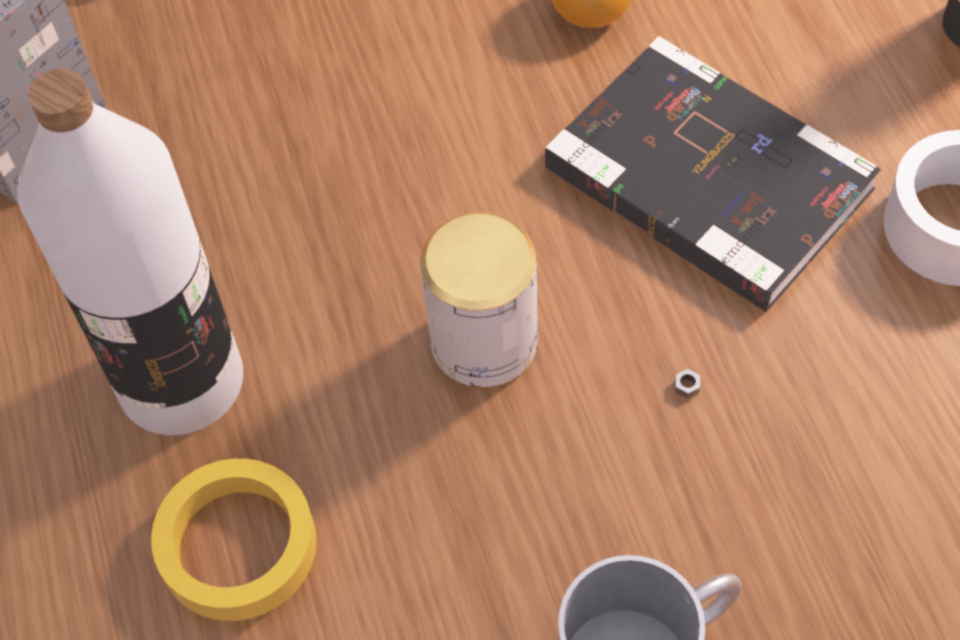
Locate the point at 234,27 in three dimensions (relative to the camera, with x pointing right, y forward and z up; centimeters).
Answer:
(-19.6, 123.5, 23.4)

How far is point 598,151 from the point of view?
1.13 meters

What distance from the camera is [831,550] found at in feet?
3.24

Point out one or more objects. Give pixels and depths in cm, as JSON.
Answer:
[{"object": "bottle", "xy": [128, 259], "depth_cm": 87.0}, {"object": "mug", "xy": [641, 602], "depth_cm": 95.2}]

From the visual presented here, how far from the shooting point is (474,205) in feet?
3.73

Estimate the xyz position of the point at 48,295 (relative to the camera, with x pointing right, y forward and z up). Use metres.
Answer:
(-0.310, 1.111, 0.018)

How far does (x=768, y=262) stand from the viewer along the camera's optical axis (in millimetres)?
1073

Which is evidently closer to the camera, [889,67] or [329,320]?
[329,320]

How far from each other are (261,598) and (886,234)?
50.8 cm

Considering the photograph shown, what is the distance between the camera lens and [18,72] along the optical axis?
1077 millimetres

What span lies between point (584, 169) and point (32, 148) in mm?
424

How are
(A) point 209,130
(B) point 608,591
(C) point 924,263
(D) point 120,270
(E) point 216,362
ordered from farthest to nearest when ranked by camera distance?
(A) point 209,130
(C) point 924,263
(E) point 216,362
(B) point 608,591
(D) point 120,270

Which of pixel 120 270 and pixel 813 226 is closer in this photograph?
pixel 120 270

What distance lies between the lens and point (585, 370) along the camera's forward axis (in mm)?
1062

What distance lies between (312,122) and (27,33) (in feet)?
0.73

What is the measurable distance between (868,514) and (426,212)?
38.0 centimetres

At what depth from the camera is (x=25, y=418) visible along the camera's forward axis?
1060 mm

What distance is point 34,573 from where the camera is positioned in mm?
1001
